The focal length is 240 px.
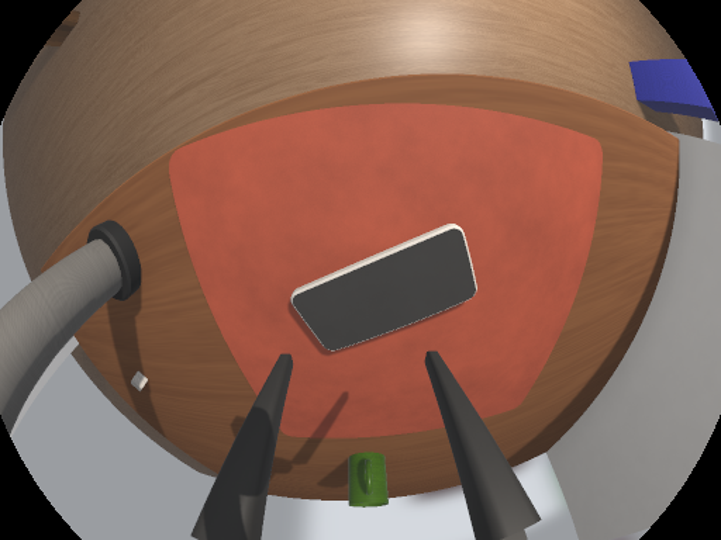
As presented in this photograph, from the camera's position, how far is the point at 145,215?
157mm

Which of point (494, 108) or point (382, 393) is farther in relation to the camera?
point (382, 393)

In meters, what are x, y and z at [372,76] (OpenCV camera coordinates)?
(0.041, -0.658, 0.637)

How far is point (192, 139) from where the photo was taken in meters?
0.134

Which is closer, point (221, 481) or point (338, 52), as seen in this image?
point (221, 481)

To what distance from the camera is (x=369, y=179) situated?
154 millimetres

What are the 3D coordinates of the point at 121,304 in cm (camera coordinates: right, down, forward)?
(-30.9, 4.5, 20.1)

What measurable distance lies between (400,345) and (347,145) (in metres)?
0.178

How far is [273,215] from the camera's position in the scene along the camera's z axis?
0.163 meters

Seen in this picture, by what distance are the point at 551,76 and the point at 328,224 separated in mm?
1236

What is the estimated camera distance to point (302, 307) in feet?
0.619

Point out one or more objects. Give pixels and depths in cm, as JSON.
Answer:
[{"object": "phone", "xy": [389, 288], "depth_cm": 18.2}, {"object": "cube", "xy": [138, 381], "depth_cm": 25.3}, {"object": "mug", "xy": [359, 480], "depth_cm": 30.0}]

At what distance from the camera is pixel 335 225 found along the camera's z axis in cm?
16.8

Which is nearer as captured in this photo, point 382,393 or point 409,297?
point 409,297

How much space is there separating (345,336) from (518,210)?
0.181 metres

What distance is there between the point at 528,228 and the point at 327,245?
0.553 feet

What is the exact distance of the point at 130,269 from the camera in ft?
0.533

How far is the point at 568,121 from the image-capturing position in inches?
4.93
